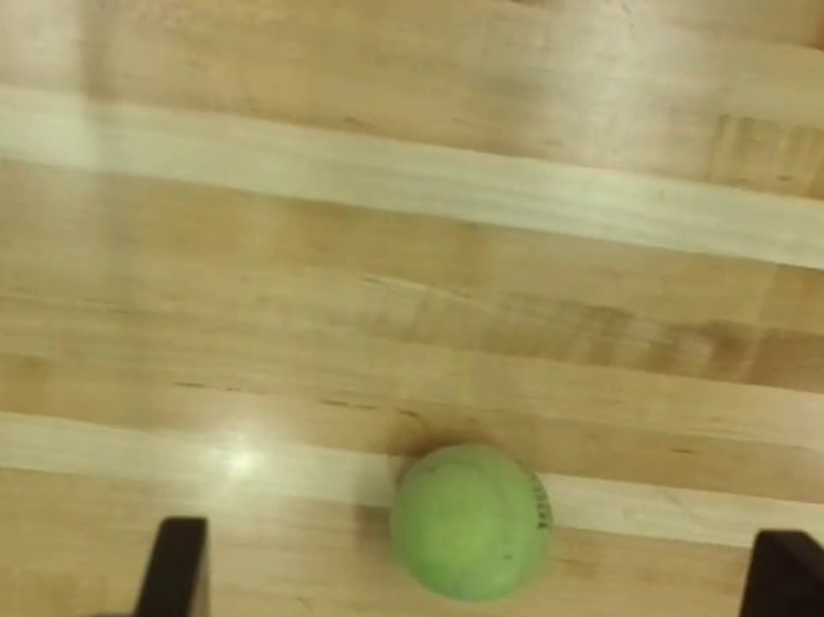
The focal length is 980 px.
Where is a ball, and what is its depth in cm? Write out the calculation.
Position in the image: (469, 523)
Edge pixels: (389, 509), (550, 534)
Apparent size = √((550 − 389)² + (534 − 509)²) = 163 px
True size ≈ 6.4 cm
Depth = focal length × true size ÷ apparent size = 980 × 6.4 ÷ 163 = 38.5 cm
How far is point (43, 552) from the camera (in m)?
0.440
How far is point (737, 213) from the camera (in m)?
0.385
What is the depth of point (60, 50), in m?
0.353
